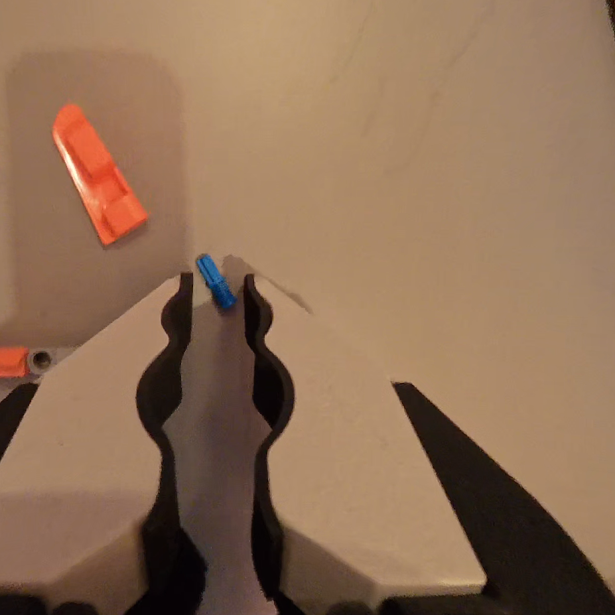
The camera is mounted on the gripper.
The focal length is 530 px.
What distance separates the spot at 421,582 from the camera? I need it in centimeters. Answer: 6.5 centimeters
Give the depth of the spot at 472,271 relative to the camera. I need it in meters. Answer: 0.172 meters
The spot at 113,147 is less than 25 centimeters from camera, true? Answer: yes
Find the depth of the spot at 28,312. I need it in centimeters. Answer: 14.2 centimeters
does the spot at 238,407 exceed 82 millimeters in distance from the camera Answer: yes
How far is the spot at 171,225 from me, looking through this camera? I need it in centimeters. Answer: 15.1 centimeters
